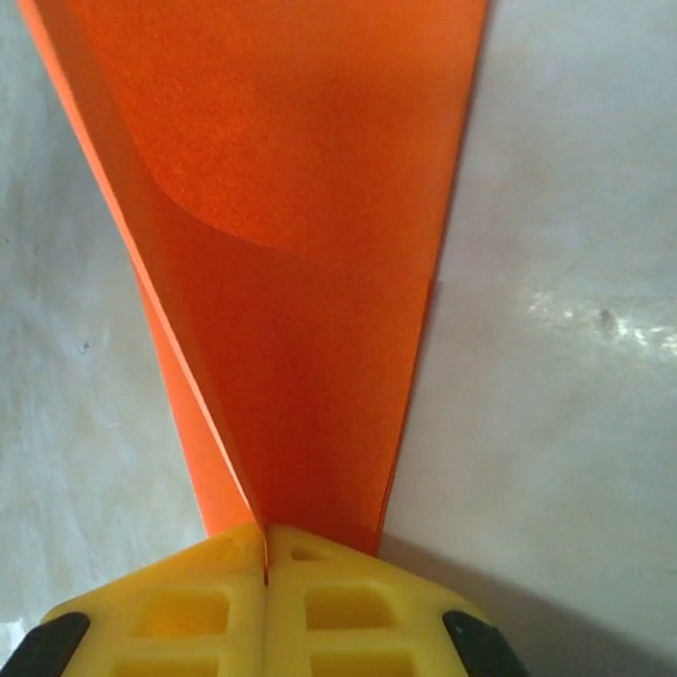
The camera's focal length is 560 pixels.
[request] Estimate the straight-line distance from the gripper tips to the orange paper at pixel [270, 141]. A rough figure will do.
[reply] ~7 cm
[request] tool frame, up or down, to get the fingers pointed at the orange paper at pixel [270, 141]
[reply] up
